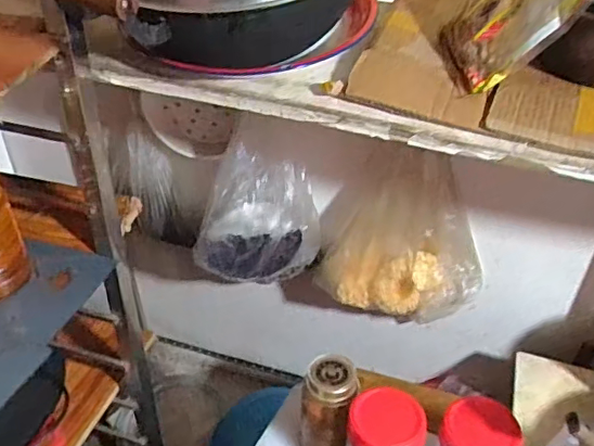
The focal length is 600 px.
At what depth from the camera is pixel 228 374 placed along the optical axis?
60.03 inches

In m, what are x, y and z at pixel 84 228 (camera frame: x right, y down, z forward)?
(-0.337, 0.009, 0.962)

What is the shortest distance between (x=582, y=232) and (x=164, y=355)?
103.6 centimetres

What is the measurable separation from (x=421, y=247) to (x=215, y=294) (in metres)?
0.574

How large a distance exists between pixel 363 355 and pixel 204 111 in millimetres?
623

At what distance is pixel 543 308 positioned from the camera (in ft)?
3.541

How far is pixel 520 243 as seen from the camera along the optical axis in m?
0.994

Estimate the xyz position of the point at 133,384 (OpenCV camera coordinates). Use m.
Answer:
(-0.286, 0.284, 1.062)

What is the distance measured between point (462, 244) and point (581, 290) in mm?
219

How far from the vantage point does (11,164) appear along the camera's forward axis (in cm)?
131.5

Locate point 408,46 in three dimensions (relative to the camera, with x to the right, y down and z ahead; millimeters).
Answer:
(141, -224, 767)

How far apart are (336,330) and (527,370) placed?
45.3 centimetres

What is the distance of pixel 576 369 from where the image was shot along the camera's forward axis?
101.7 cm

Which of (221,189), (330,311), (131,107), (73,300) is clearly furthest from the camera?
(330,311)

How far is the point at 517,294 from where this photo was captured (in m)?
1.078

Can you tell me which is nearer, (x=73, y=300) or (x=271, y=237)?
(x=73, y=300)

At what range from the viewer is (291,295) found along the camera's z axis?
1352 mm

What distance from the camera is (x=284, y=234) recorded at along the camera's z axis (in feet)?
3.444

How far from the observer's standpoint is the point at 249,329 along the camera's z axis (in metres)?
1.451

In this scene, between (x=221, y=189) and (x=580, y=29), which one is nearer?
(x=580, y=29)

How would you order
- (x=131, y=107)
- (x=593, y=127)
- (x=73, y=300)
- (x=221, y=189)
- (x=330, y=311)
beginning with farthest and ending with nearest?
(x=330, y=311)
(x=131, y=107)
(x=221, y=189)
(x=73, y=300)
(x=593, y=127)

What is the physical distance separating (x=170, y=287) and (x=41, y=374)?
0.426 m

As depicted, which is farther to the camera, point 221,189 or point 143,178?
point 143,178
